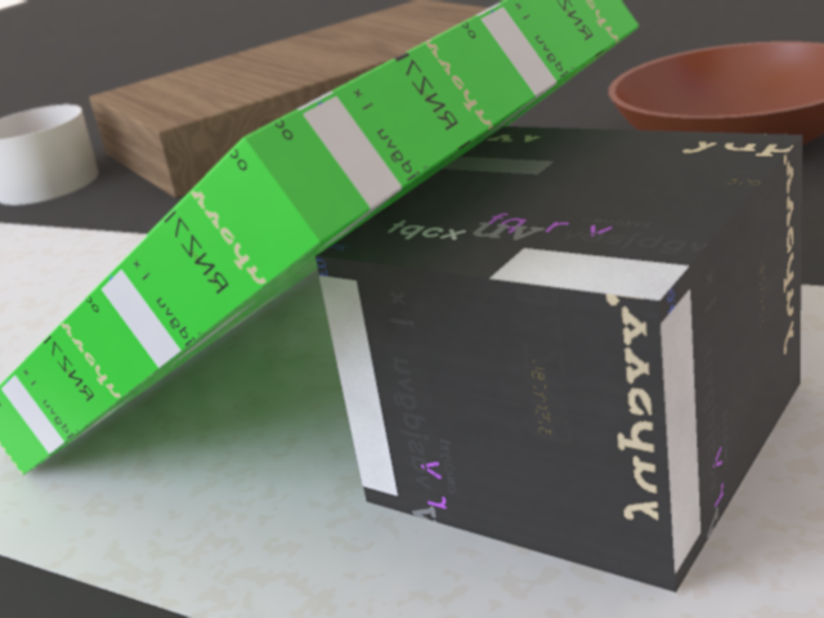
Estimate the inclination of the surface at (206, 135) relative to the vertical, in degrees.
0
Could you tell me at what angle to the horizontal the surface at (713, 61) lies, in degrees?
62
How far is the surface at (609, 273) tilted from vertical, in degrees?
90
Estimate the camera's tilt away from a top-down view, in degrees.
64
